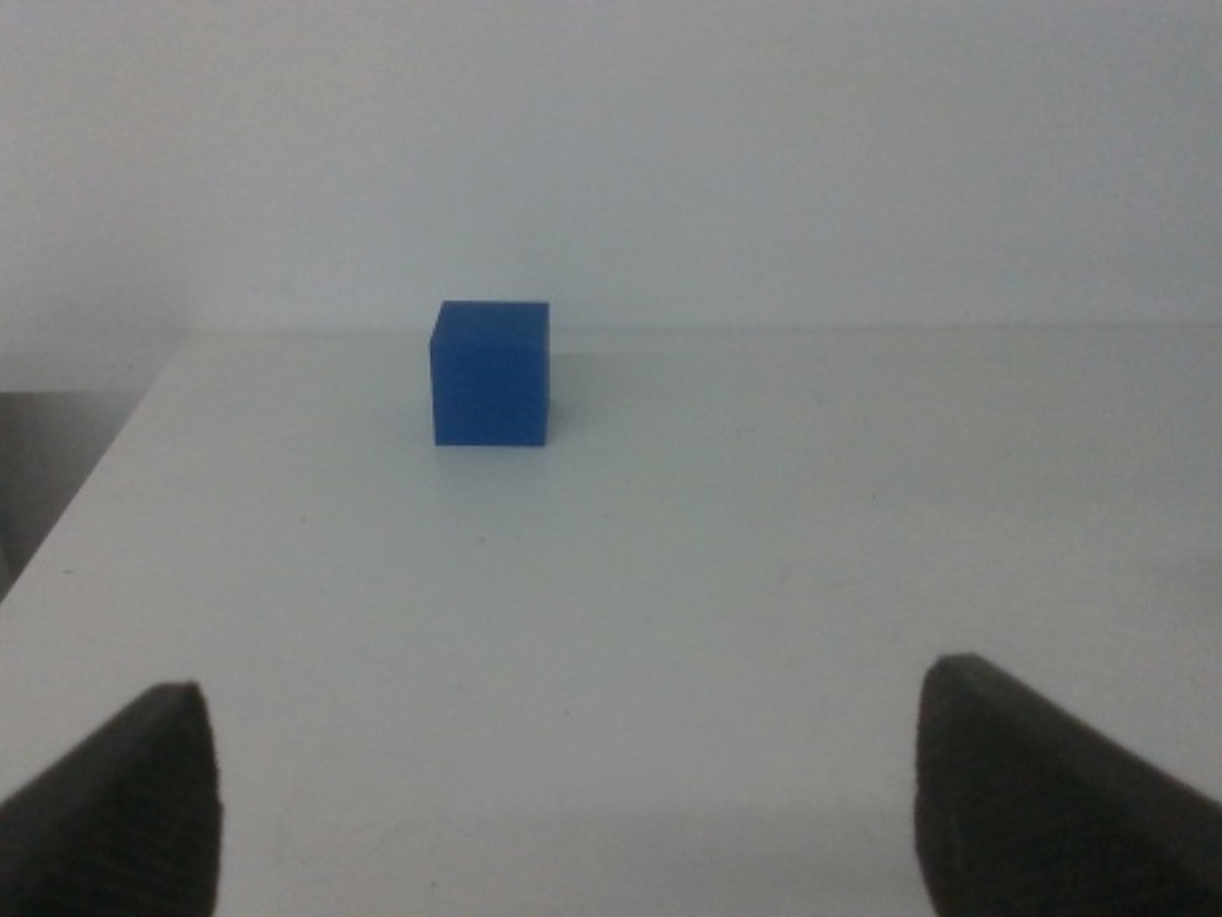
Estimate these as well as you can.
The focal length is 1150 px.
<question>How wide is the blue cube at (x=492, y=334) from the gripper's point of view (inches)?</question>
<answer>For the blue cube at (x=492, y=334), the width is 2.0 inches.</answer>
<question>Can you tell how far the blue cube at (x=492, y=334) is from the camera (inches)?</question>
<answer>From where the picture was taken, the blue cube at (x=492, y=334) is about 20.2 inches away.</answer>
